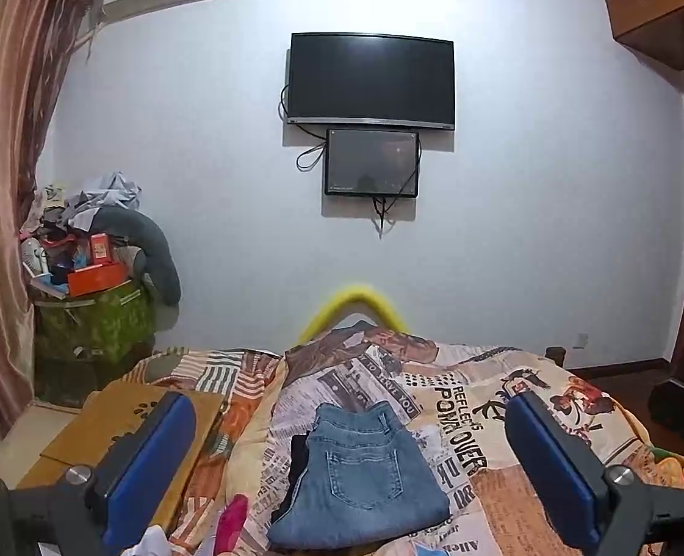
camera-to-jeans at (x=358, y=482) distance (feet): 1.7
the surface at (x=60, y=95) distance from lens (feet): 4.9
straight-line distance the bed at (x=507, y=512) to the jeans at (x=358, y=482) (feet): 0.8
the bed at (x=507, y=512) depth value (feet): 1.3
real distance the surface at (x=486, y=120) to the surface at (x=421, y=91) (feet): 1.1
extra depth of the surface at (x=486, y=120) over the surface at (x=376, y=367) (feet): 2.3
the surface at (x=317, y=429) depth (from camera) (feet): 2.1
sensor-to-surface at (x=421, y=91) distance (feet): 4.9
